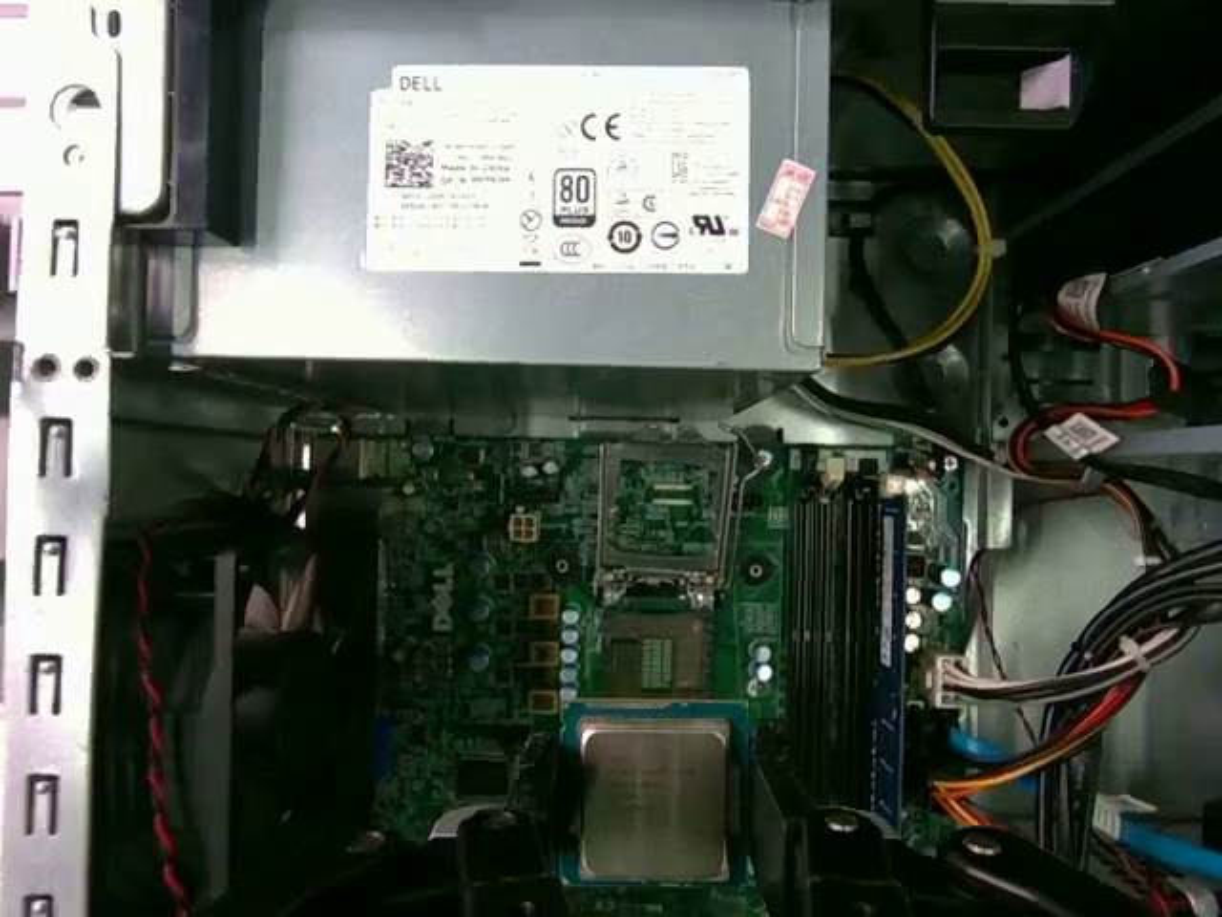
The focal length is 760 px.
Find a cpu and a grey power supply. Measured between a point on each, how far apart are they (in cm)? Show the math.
Cpu: at (653, 793), depth ≈ 14.8 cm
Grey power supply: at (516, 209), depth ≈ 15.4 cm
Offset across the image ≈ 12.0 cm
Depth offset = 15.4 − 14.8 = 0.6 cm
Distance = √(offset across the image² + depth offset²) = √(12.0² + 0.6²) = 12.0 cm
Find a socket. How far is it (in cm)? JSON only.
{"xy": [657, 652], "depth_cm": 29.2}
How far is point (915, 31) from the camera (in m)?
0.187
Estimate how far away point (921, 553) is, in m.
0.290
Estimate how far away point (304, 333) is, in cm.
15.5
